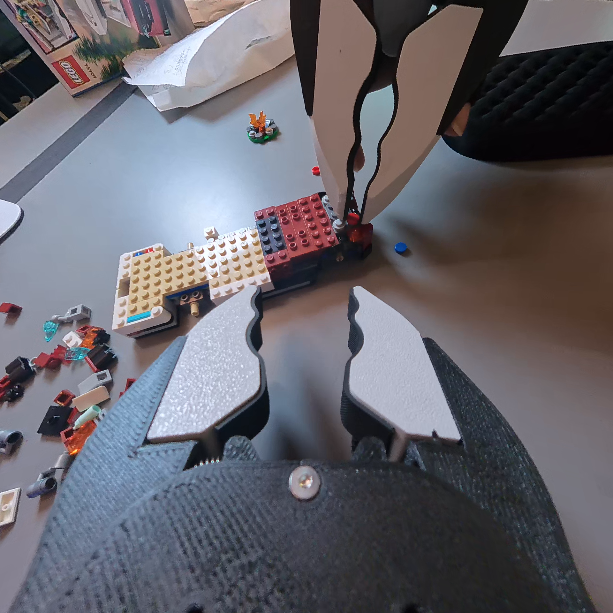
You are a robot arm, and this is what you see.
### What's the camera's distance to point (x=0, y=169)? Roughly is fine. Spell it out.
Thirteen inches

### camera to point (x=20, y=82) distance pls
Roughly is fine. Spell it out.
Forty-nine inches

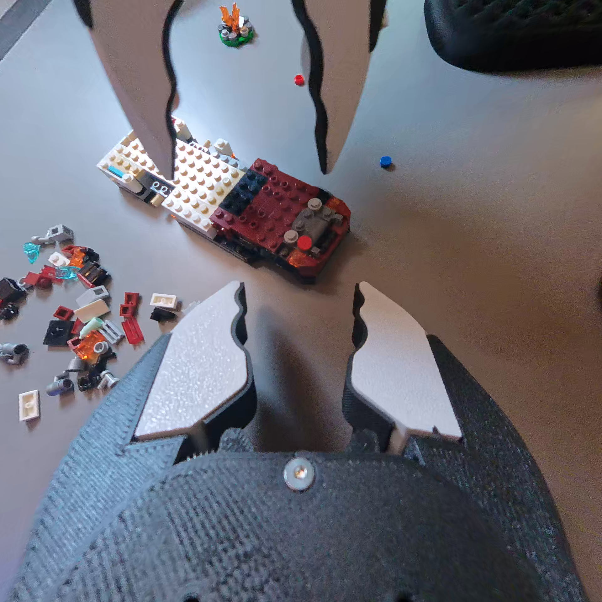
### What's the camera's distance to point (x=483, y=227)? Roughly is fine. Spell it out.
Six inches

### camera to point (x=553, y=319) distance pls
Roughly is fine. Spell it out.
Six inches

